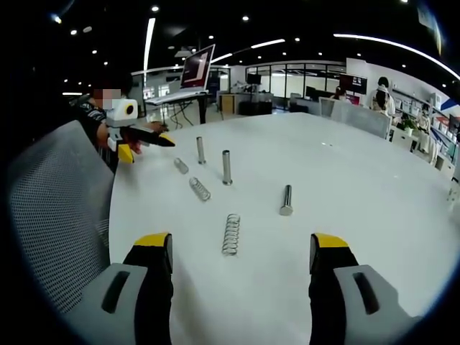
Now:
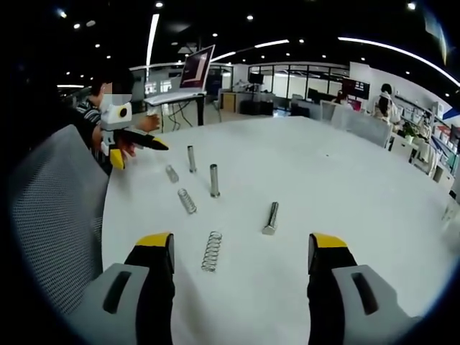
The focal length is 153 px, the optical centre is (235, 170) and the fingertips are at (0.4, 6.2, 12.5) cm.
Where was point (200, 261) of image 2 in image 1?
[220, 245]
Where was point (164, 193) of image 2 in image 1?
[173, 185]
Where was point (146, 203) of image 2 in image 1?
[156, 194]
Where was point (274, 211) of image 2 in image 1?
[289, 193]
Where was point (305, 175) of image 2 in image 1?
[312, 163]
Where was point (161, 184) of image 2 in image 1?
[170, 176]
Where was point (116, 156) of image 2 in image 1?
[124, 150]
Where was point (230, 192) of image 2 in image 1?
[242, 180]
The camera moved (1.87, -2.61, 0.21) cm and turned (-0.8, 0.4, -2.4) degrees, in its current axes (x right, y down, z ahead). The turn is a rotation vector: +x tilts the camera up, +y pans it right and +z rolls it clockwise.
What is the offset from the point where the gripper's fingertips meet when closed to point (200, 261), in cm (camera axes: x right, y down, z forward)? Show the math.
In image 1: (220, 245)
Lens distortion: too large to triangulate
Depth by eye ≈ 15.4 cm
Right of the camera ≈ -4.2 cm
Down from the camera ≈ 10.9 cm
Offset = (right, down, depth) − fingertips = (-4.2, 10.9, 15.4) − (0.4, 6.2, 12.5) = (-4.6, 4.7, 2.9) cm
Would closing now pinch that exact spot? no
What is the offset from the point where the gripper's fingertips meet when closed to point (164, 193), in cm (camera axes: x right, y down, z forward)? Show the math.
In image 1: (173, 185)
Lens distortion: too large to triangulate
Depth by eye ≈ 26.3 cm
Right of the camera ≈ -13.5 cm
Down from the camera ≈ 4.4 cm
Offset = (right, down, depth) − fingertips = (-13.5, 4.4, 26.3) − (0.4, 6.2, 12.5) = (-13.9, -1.8, 13.8) cm
Would closing now pinch that exact spot? no
